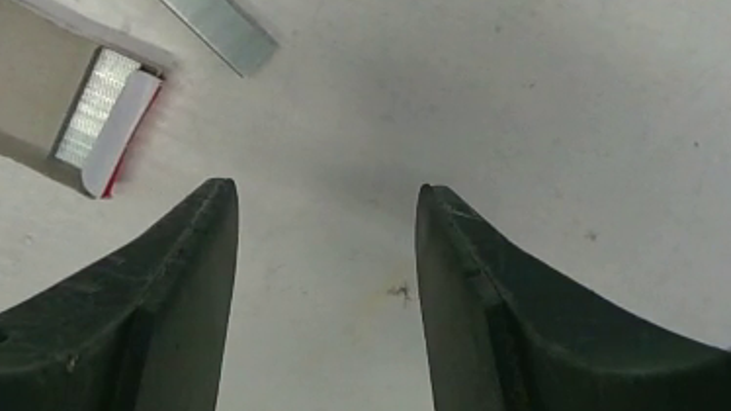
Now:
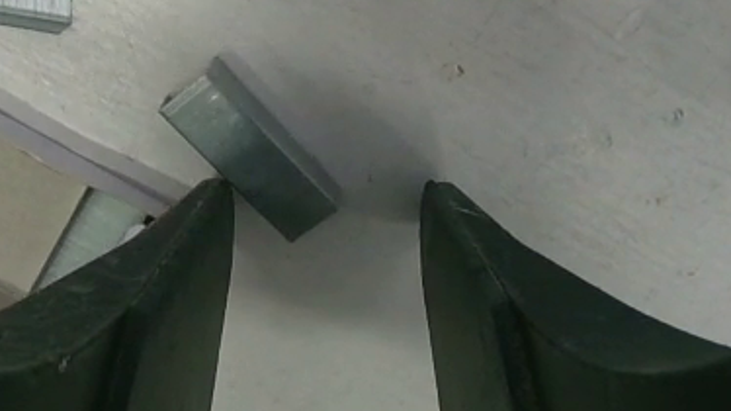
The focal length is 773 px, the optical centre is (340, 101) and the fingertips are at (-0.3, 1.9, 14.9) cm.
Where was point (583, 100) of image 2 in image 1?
out of view
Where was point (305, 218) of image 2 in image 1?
[255, 56]
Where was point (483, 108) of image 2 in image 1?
out of view
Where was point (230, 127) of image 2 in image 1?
out of view
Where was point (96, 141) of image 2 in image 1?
[100, 22]
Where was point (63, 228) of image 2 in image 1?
[76, 92]
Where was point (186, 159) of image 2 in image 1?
[165, 22]
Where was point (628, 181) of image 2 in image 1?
[473, 13]
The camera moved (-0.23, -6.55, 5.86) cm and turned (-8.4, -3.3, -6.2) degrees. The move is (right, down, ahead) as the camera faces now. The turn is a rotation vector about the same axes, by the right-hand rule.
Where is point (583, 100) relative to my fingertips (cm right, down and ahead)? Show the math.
In image 1: out of view, so can't triangulate
Estimated depth: about 14.2 cm
Right of the camera = (x - centre x) * depth / focal length = (583 - 340) * 14.2 / 773 = 4.5 cm
Down from the camera = (y - centre y) * depth / focal length = (100 - 101) * 14.2 / 773 = 0.0 cm
From the fingertips = (right, down, depth) - fingertips = (4.5, 0.0, 14.2) - (-0.3, 1.9, 14.9) = (4.8, -1.9, -0.7) cm
Between the fingers? no
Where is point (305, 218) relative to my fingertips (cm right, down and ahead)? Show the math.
In image 1: (255, 56)
Lens distortion: small
Corrected for the turn = (255, 56) rotated by (8.4, 3.3, 6.2) degrees = (310, -66)
Shift in y = -66 - 218 = -284 px
Pixels from centre = -66 - 101 = -167 px
Depth = (focal length * move down - pixels from centre * move ahead) / shift = (773 * (-6.55) - (-167) * 5.86) / (-284) = (-5063.15 - (-978.62)) / (-284) = -4084.53 / (-284) = 14.4 cm
Right of the camera = (x - centre x) * depth / focal length = (305 - 340) * 14.4 / 773 = -0.7 cm
Down from the camera = (y - centre y) * depth / focal length = (218 - 101) * 14.4 / 773 = 2.2 cm
From the fingertips = (right, down, depth) - fingertips = (-0.7, 2.2, 14.4) - (-0.3, 1.9, 14.9) = (-0.4, 0.3, -0.5) cm
Between the fingers? yes
